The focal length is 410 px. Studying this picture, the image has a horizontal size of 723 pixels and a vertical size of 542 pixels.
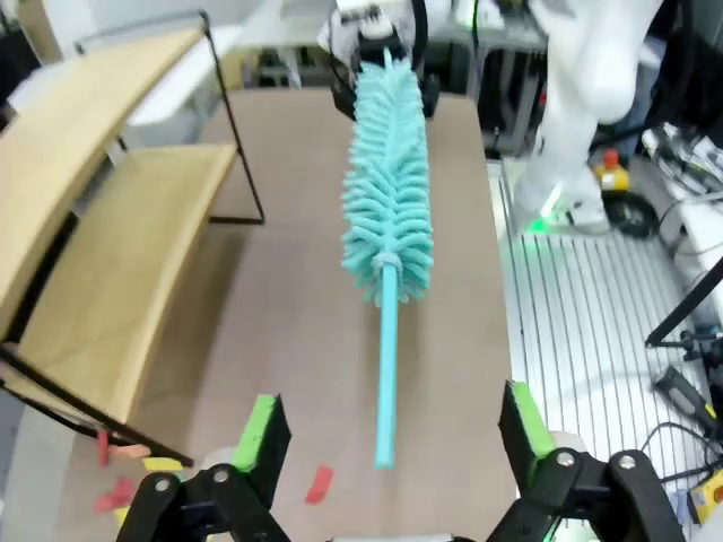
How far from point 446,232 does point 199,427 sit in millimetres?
470

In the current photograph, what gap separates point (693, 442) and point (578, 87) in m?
0.676

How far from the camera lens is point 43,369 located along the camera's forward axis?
341mm

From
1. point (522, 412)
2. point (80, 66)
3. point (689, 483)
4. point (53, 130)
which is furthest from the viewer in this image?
point (689, 483)

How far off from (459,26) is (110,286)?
1784 millimetres

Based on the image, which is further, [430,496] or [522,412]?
[430,496]

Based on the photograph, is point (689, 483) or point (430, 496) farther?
point (689, 483)

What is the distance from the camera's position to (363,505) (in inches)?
16.56

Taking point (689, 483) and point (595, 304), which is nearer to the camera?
point (689, 483)

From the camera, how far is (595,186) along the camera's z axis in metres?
0.809

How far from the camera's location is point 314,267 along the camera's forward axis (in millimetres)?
613

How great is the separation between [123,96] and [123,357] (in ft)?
0.821

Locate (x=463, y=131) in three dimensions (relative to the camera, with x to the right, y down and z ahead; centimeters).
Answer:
(20.5, -30.7, 81.1)

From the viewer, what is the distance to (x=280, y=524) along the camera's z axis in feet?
1.332

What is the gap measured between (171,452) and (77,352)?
0.490 feet

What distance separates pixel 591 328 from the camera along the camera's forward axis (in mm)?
709

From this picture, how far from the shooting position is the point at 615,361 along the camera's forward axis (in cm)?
66.3

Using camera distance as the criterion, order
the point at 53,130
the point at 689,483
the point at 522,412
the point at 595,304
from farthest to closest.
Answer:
the point at 595,304, the point at 689,483, the point at 53,130, the point at 522,412

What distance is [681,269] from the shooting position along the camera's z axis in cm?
76.7

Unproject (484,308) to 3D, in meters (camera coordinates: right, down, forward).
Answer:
(0.169, 0.045, 0.570)

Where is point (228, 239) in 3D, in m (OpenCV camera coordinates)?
(-0.226, -0.062, 0.648)

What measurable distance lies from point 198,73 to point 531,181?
93.4 cm

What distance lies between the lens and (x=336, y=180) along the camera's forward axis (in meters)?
0.721
